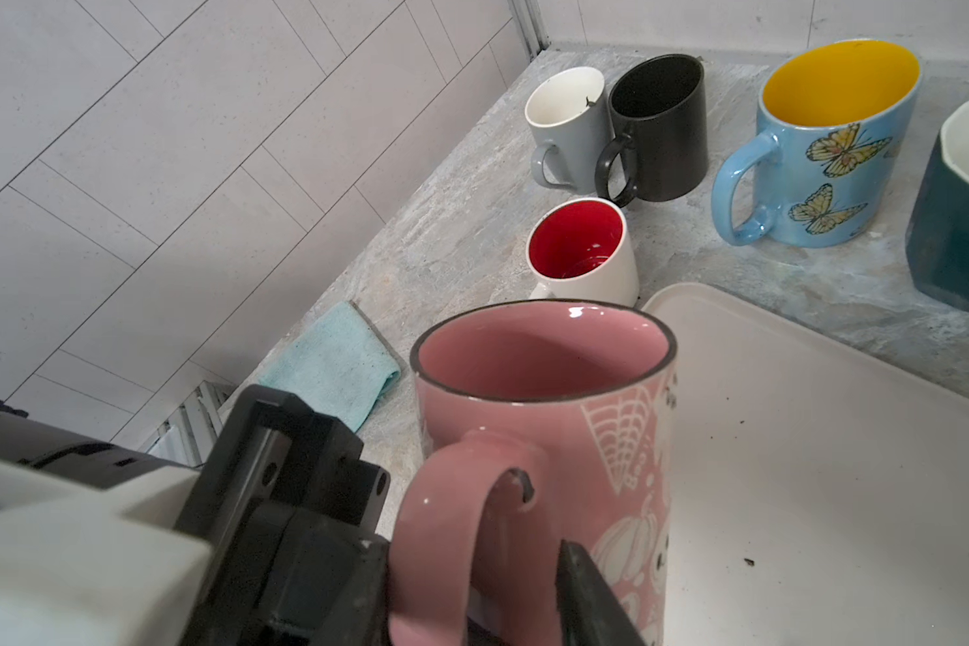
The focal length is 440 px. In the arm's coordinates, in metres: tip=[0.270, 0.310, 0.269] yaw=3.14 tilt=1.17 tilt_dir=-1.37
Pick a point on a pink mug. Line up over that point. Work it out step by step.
Pink mug: pixel (591, 461)
Where the gripper would land: (493, 580)
Offset right in the image ≈ 0.028 m
Offset up in the image ≈ 0.020 m
Image right, in the arm's axes = (cos(yaw), sin(yaw)) = (cos(3.14), sin(3.14)) = (-1.000, 0.002)
Image up, in the arm's axes = (-sin(yaw), cos(yaw)) = (-0.002, -1.000)
Move = offset right · image right + offset up · image up = 0.028 · (-1.000, 0.002) + 0.020 · (-0.002, -1.000) = (-0.028, -0.020) m
Target = tip + move = (0.270, 0.310) + (-0.028, -0.020) = (0.242, 0.290) m
Distance to move = √((-0.028)² + (-0.020)²) = 0.034 m
Lined up before moving (within 0.02 m)? 0.034 ≥ 0.02, so no
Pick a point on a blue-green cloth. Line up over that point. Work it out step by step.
Blue-green cloth: pixel (339, 368)
Where the gripper would land: (493, 580)
Offset right in the image ≈ -0.282 m
Offset up in the image ≈ 0.256 m
Image right, in the arm's axes = (cos(yaw), sin(yaw)) = (cos(3.14), sin(3.14)) = (-1.000, 0.002)
Image up, in the arm's axes = (-sin(yaw), cos(yaw)) = (-0.002, -1.000)
Move = offset right · image right + offset up · image up = -0.282 · (-1.000, 0.002) + 0.256 · (-0.002, -1.000) = (0.281, -0.257) m
Target = tip + move = (0.270, 0.310) + (0.281, -0.257) = (0.551, 0.053) m
Distance to move = √(0.281² + (-0.257)²) = 0.381 m
Lined up before moving (within 0.02 m)? 0.381 ≥ 0.02, so no
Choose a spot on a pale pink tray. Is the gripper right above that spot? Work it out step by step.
Pale pink tray: pixel (922, 534)
Where the gripper would land: (493, 580)
Offset right in the image ≈ 0.164 m
Offset up in the image ≈ 0.041 m
Image right, in the arm's axes = (cos(yaw), sin(yaw)) = (cos(3.14), sin(3.14)) = (-1.000, 0.002)
Image up, in the arm's axes = (-sin(yaw), cos(yaw)) = (-0.002, -1.000)
Move = offset right · image right + offset up · image up = 0.164 · (-1.000, 0.002) + 0.041 · (-0.002, -1.000) = (-0.164, -0.041) m
Target = tip + move = (0.270, 0.310) + (-0.164, -0.041) = (0.106, 0.269) m
Distance to move = √((-0.164)² + (-0.041)²) = 0.169 m
Lined up (within 0.02 m)? 0.169 ≥ 0.02, so no
